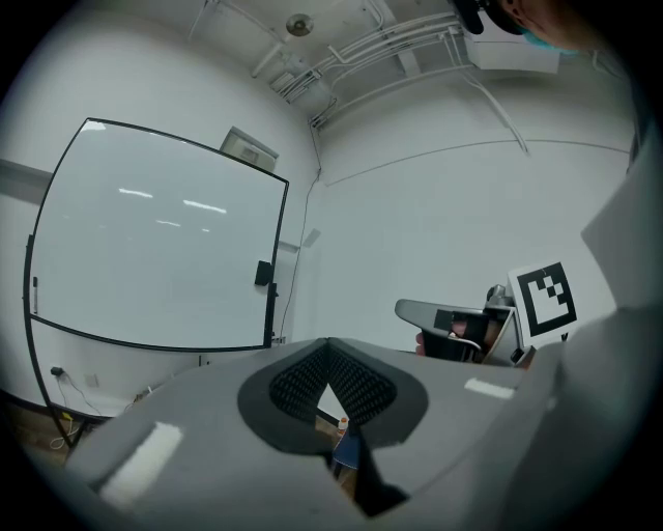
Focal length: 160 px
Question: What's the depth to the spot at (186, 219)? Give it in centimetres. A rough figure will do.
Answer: 49 centimetres

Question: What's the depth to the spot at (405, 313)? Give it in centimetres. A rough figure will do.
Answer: 15 centimetres

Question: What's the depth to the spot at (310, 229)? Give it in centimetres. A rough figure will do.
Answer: 136 centimetres

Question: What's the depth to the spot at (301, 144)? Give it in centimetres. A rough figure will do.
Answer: 140 centimetres

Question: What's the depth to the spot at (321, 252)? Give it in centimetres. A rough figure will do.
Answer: 138 centimetres

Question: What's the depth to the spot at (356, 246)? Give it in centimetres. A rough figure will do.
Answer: 117 centimetres

